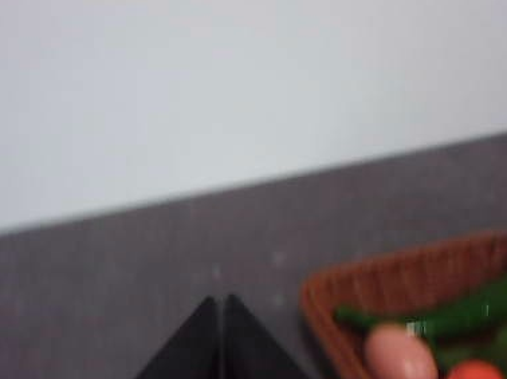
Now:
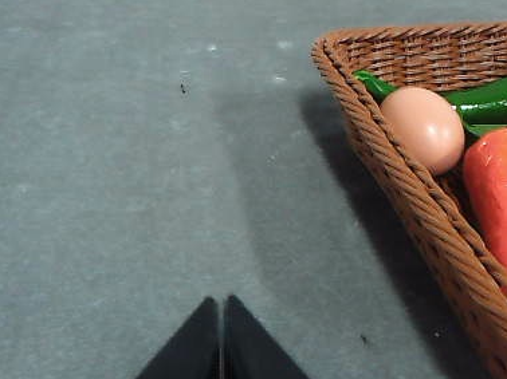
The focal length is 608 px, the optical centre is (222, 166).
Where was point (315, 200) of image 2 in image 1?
out of view
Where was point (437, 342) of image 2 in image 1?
out of view
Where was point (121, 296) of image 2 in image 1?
out of view
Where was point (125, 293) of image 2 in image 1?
out of view
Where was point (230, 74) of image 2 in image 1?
hidden
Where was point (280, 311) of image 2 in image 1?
out of view
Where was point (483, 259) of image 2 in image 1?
out of view
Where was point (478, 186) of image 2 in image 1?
out of view
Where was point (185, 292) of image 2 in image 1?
out of view
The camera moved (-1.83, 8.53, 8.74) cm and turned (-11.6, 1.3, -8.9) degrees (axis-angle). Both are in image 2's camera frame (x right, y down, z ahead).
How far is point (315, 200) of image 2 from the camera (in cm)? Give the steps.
Same point in image 1: out of view, so can't triangulate
Depth by eye ≈ 35.6 cm
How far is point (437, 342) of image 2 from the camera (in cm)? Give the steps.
Same point in image 1: out of view, so can't triangulate
Depth by eye ≈ 26.9 cm
